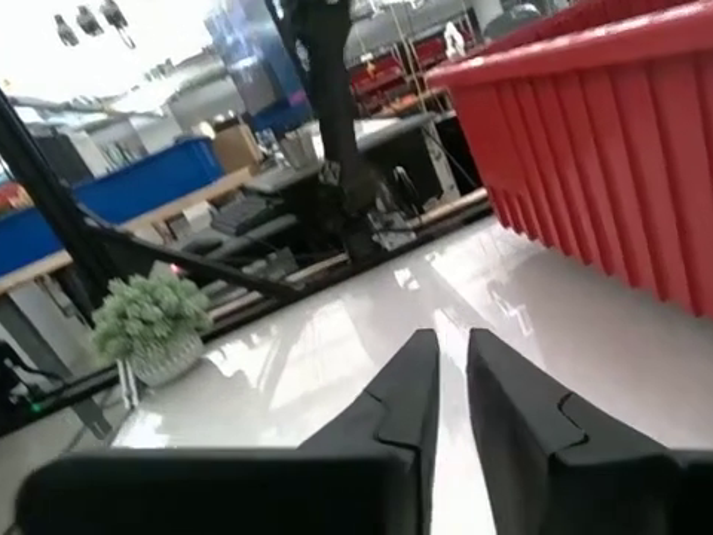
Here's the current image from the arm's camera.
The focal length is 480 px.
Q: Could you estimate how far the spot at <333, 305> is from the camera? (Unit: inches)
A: Around 26.3 inches
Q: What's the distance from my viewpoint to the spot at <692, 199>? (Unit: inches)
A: Around 10.3 inches
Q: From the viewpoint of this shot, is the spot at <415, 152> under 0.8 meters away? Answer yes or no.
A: No
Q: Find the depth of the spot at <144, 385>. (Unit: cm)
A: Around 66.1 centimeters
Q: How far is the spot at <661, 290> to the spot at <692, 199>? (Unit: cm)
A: Around 9.5 centimeters
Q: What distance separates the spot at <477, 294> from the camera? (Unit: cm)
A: Around 51.5 centimeters
